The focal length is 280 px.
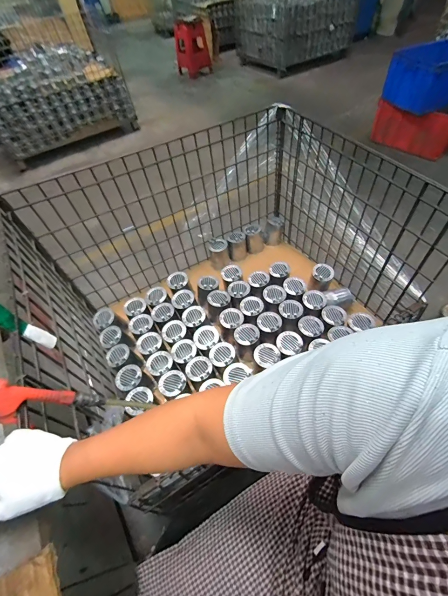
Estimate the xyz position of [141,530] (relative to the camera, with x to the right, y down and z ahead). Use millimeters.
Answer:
(-293, 838, 1027)

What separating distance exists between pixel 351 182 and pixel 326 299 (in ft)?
1.384

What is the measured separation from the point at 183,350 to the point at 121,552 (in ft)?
2.002

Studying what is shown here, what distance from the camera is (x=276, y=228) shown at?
1.382 metres

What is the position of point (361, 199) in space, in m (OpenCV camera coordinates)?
(0.461, -0.329, 0.923)

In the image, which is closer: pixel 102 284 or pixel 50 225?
pixel 50 225

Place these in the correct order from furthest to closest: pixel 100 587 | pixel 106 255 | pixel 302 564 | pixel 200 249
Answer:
pixel 200 249 → pixel 106 255 → pixel 100 587 → pixel 302 564

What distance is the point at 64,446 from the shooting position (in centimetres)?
40.3

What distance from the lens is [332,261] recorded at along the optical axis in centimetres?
120.4

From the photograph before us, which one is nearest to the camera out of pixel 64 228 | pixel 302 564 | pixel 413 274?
pixel 302 564

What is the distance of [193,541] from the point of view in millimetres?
470

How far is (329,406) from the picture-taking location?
0.592 feet

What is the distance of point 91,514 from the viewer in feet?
2.692

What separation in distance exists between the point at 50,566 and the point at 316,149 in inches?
47.08

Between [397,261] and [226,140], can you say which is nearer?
[397,261]

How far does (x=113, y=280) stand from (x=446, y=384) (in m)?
1.232

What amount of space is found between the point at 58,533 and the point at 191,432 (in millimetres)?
654

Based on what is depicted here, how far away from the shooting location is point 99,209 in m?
0.989

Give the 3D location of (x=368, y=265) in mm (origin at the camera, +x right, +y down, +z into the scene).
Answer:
(549, -124, 1040)

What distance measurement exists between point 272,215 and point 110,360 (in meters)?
0.964

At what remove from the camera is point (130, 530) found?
1007 millimetres

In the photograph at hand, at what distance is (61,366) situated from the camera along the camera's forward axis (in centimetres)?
66.0

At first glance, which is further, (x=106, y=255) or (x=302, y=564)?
(x=106, y=255)
